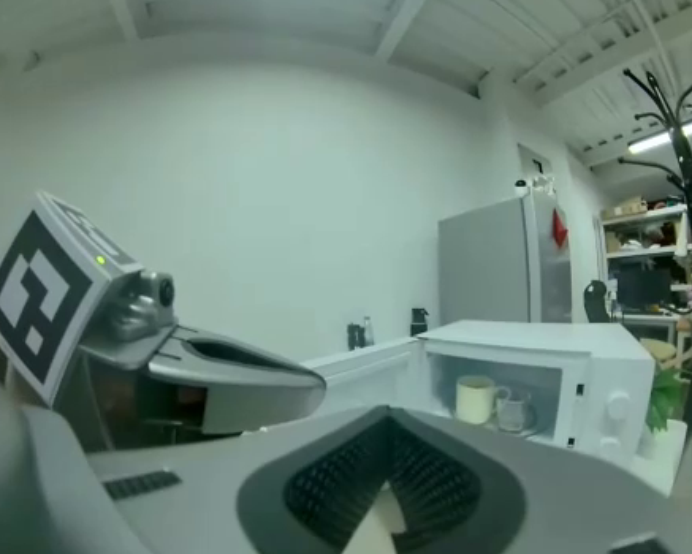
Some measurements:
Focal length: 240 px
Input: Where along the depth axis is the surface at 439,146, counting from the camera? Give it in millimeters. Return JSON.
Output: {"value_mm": 1393}
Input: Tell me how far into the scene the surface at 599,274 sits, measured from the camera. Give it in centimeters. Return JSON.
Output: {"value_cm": 192.3}
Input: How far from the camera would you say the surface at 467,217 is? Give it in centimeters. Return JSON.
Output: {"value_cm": 104.2}
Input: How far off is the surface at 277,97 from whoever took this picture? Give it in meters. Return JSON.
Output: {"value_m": 1.146}
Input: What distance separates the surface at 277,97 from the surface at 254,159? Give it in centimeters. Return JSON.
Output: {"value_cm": 41.4}
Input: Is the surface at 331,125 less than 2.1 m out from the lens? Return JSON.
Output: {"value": true}
